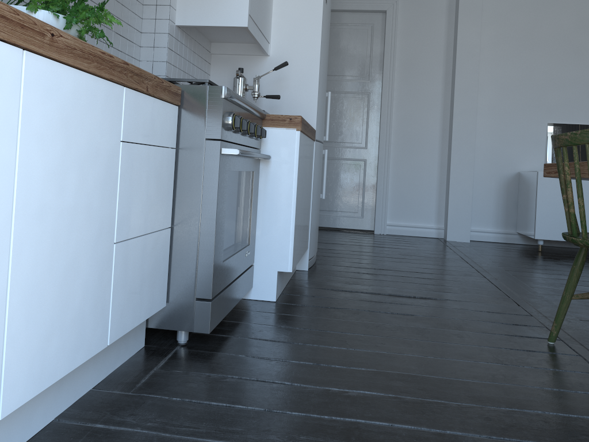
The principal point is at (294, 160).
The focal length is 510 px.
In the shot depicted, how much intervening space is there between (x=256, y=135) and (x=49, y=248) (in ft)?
4.04

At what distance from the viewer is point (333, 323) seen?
2096mm

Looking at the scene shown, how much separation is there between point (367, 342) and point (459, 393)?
0.45 meters

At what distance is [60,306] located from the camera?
108cm

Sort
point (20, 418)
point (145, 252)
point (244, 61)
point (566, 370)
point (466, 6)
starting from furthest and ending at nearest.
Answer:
point (466, 6) → point (244, 61) → point (566, 370) → point (145, 252) → point (20, 418)

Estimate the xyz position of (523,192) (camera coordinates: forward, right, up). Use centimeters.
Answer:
(497, 225, -31)

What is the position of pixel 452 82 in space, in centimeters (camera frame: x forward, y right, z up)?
(521, 162, 80)

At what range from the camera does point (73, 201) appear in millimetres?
1109

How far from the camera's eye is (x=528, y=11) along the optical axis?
518 centimetres

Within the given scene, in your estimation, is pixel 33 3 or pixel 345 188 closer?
pixel 33 3

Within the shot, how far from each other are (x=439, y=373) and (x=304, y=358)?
1.43 feet

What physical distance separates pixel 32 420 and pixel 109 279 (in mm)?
340

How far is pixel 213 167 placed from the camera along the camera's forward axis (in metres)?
1.71

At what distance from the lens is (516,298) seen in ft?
8.88

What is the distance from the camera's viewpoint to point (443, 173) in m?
5.25

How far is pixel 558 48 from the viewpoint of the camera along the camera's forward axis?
16.9 ft

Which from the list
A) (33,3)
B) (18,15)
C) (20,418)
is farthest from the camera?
(33,3)

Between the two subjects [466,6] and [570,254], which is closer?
[570,254]

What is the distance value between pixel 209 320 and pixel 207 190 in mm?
434

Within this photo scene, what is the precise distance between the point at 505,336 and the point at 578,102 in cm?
387

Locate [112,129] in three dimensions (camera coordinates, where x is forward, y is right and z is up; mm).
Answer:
(1265, -455, 78)

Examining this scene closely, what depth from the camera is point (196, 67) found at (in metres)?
2.97

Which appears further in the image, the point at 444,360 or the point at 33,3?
the point at 444,360
